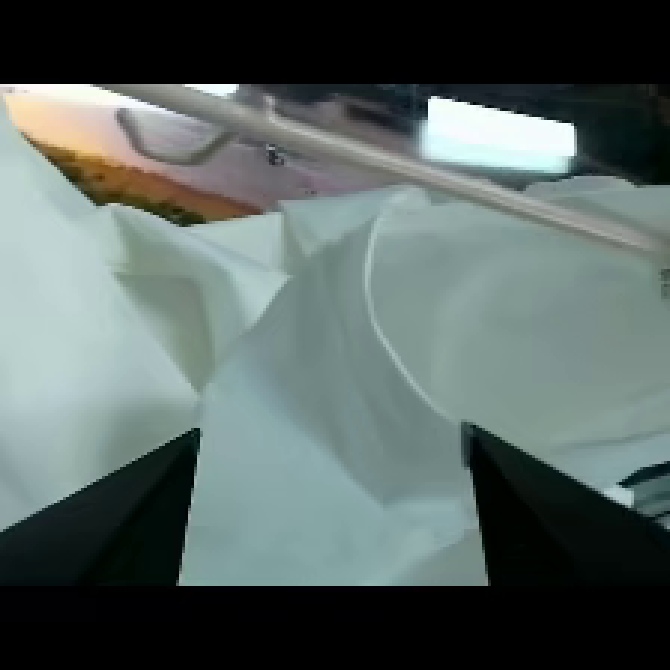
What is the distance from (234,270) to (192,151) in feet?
0.214

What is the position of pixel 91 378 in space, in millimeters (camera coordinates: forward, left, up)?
(312, 96, -14)

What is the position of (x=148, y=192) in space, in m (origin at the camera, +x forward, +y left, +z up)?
(0.335, 0.077, 0.072)

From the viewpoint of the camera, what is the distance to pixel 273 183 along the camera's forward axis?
14.74 inches

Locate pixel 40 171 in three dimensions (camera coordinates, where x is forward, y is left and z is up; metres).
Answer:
(0.295, 0.112, 0.072)

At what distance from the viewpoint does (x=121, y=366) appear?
1.052 feet

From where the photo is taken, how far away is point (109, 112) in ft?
1.057

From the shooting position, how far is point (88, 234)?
1.015 ft

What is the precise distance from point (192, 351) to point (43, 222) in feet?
0.294

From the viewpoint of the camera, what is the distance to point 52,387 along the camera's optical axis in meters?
0.302

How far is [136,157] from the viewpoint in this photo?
33.2 centimetres

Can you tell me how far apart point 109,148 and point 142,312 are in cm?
7.5

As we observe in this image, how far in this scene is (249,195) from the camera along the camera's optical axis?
0.368 metres

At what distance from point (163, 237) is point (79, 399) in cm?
8.1

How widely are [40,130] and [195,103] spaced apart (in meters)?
0.074

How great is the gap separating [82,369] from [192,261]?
70 mm

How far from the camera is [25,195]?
0.291 meters

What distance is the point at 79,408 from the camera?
309mm
